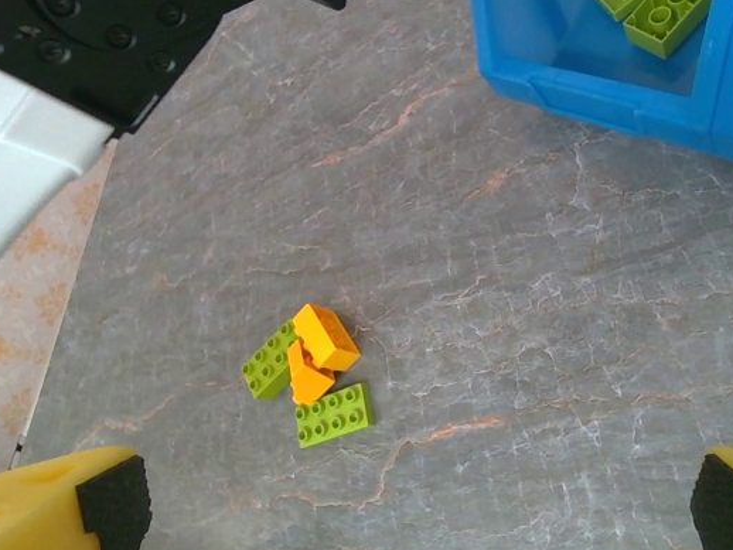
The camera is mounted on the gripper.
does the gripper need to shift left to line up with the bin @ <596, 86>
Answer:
No
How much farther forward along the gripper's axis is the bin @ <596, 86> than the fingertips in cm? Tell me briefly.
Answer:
Looks like 26.4 centimetres.
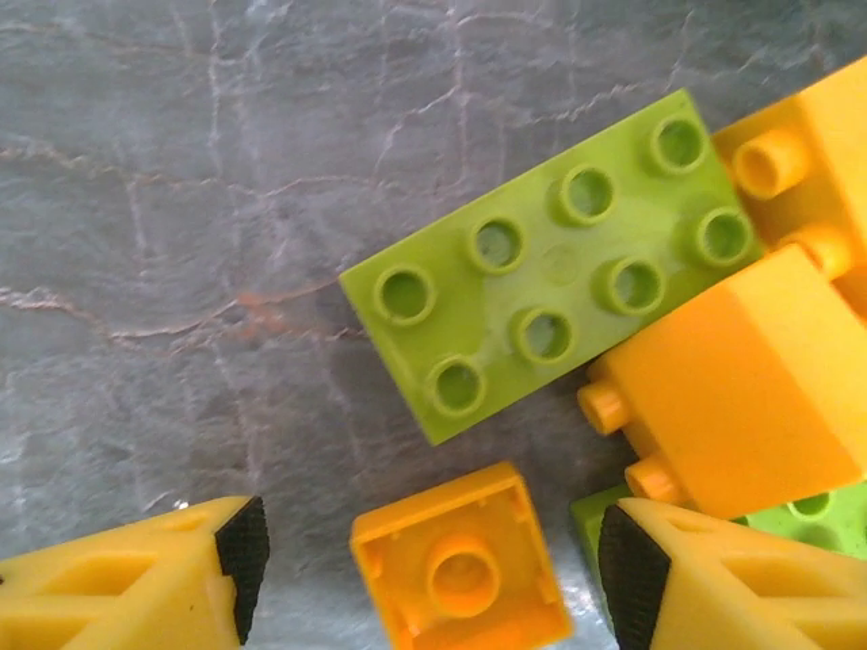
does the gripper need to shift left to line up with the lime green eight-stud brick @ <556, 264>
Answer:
No
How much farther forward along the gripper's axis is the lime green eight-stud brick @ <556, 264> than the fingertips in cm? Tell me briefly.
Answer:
Looks like 1.1 centimetres.
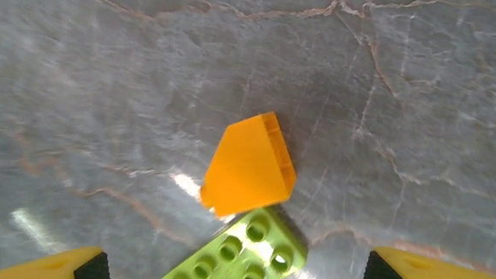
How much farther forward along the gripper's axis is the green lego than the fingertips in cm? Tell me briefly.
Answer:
Looks like 3.9 centimetres.
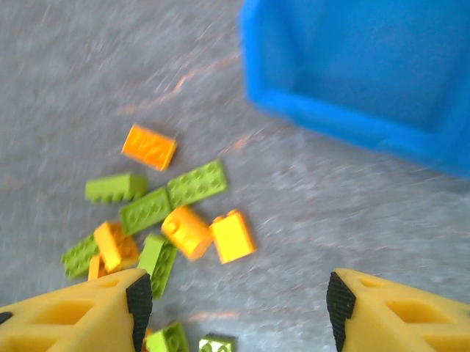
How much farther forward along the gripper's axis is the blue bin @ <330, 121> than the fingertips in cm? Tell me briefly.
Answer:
Looks like 14.3 centimetres.
